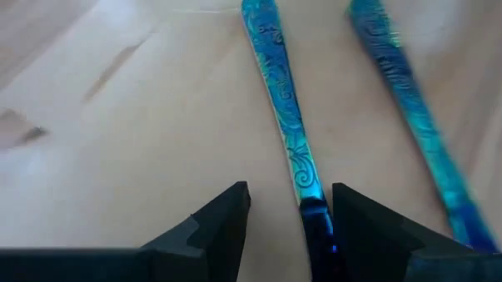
Which way should you move, and how far in each direction, so you point directly at the iridescent blue-teal utensil handle at 286,142 (centimetres)? No need to be exact.
Left by 0 cm, up by 2 cm

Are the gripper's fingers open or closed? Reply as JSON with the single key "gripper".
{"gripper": "open"}

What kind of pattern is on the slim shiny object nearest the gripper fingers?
Swirling, curly lines

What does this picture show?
Two black gripper fingers are positioned around one of two long, slim, shiny blue-teal objects lying on a pale wood-like surface.

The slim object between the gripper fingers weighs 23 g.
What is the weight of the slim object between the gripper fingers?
23 g

